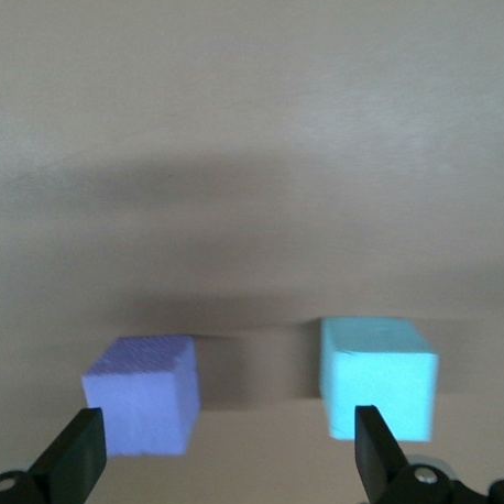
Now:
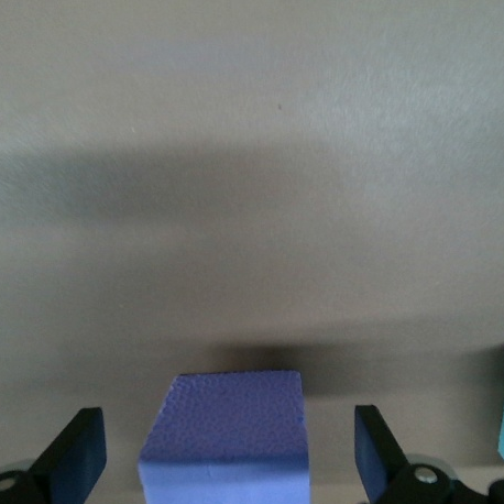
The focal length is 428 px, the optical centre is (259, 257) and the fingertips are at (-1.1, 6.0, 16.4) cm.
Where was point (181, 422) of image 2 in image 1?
[110, 357]
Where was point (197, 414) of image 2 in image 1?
[120, 354]
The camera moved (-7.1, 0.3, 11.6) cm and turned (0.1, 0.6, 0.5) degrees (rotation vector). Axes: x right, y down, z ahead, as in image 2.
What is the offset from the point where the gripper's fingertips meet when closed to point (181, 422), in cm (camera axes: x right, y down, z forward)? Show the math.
In image 1: (110, 357)
Lens distortion: small
Without the rotation = (110, 357) rotated by (-0.1, -0.6, -0.5) degrees = (106, 359)
Parallax in x = 106 − 181 = -75 px
Pixels from centre = 106 − 259 = -153 px
Depth = (focal length × move right − pixels from centre × move ahead) / parallax = (428 × (-7.1) − (-153) × 11.6) / (-75) = (-3038.8 − (-1774.8)) / (-75) = -1264 / (-75) = 16.9 cm
Right of the camera = (x − centre x) × depth / focal length = (181 − 259) × 16.9 / 428 = -3.1 cm
Down from the camera = (y − centre y) × depth / focal length = (422 − 257) × 16.9 / 428 = 6.5 cm
From the fingertips = (right, down, depth) − fingertips = (-3.1, 6.5, 16.9) − (-1.1, 6.0, 16.4) = (-2.0, 0.5, 0.5) cm
Between the fingers? maybe
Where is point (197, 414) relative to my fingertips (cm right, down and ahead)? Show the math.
In image 1: (120, 354)
Lens distortion: small
Without the rotation = (120, 354) rotated by (-0.1, -0.6, -0.5) degrees = (116, 356)
Parallax in x = 116 − 197 = -81 px
Pixels from centre = 116 − 259 = -143 px
Depth = (focal length × move right − pixels from centre × move ahead) / parallax = (428 × (-7.1) − (-143) × 11.6) / (-81) = (-3038.8 − (-1658.8)) / (-81) = -1380 / (-81) = 17.0 cm
Right of the camera = (x − centre x) × depth / focal length = (197 − 259) × 17.0 / 428 = -2.5 cm
Down from the camera = (y − centre y) × depth / focal length = (414 − 257) × 17.0 / 428 = 6.2 cm
From the fingertips = (right, down, depth) − fingertips = (-2.5, 6.2, 17.0) − (-1.1, 6.0, 16.4) = (-1.4, 0.2, 0.6) cm
Between the fingers? maybe
